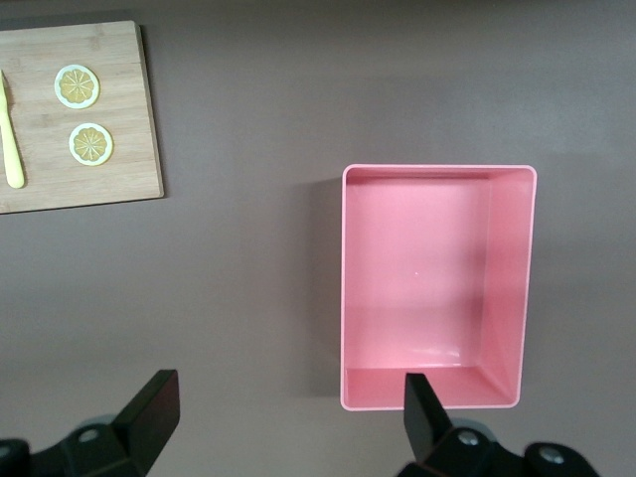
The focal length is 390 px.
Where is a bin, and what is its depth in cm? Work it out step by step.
Position in the image: (513, 277)
Edge pixels: (341, 288), (528, 288)
Size in the image = 528 − 341 = 187 px
Real size ≈ 25.5 cm
Distance = focal length × real size / size in the image = 390 × 25.5 / 187 = 53.2 cm
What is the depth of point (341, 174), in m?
0.565
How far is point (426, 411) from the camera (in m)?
0.118
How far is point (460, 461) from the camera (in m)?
0.094
